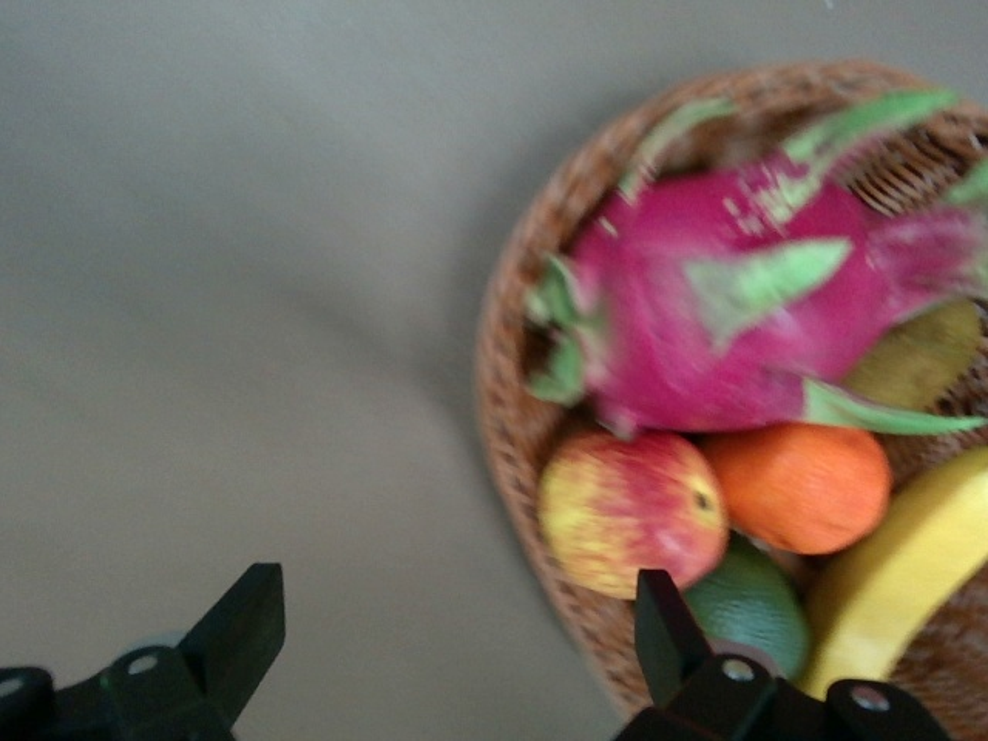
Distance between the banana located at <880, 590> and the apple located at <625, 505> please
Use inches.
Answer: 5.8 in.
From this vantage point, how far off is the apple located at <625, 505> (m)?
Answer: 0.222 m.
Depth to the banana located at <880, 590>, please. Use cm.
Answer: 27.3 cm.
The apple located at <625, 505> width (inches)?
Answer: 3.0 in.
